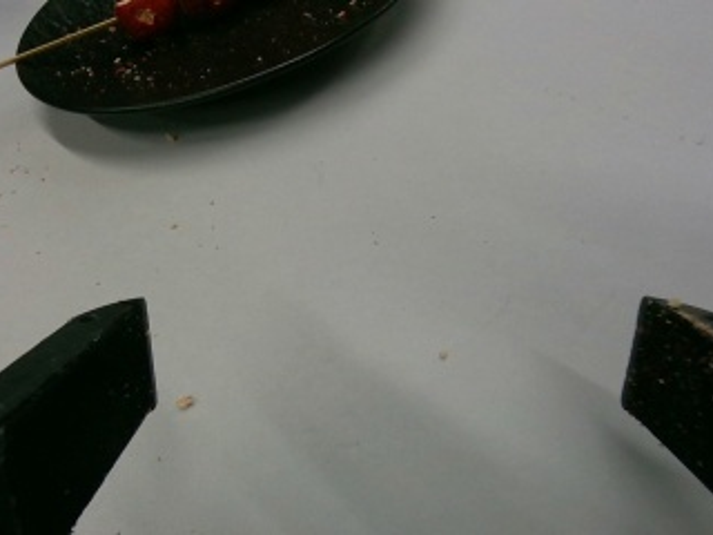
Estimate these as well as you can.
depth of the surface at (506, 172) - 0.15m
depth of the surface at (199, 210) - 0.17m
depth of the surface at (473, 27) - 0.20m
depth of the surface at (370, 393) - 0.12m
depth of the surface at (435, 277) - 0.14m
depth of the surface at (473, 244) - 0.14m
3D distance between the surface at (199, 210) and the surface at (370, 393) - 0.09m
